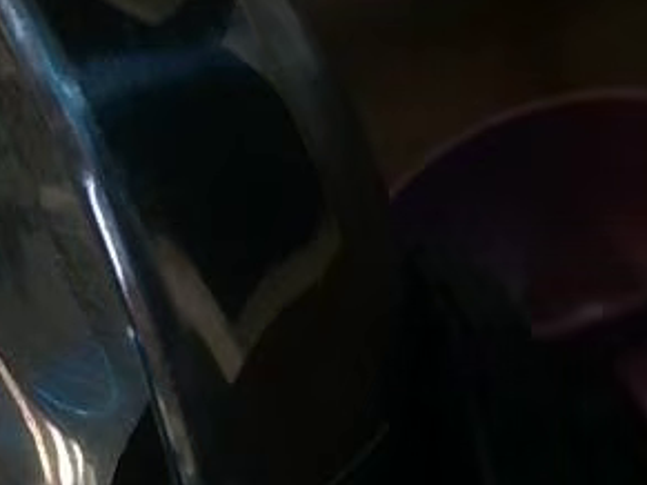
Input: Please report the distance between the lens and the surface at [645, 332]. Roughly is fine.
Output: approx. 22 centimeters
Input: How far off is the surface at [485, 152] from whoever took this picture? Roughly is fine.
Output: approx. 28 centimeters
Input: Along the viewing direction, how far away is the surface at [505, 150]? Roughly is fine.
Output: approx. 28 centimeters
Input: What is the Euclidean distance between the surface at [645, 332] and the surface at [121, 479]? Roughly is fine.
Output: approx. 17 centimeters
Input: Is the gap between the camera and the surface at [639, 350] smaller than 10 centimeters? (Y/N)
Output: N
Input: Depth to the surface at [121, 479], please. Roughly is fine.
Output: approx. 7 centimeters
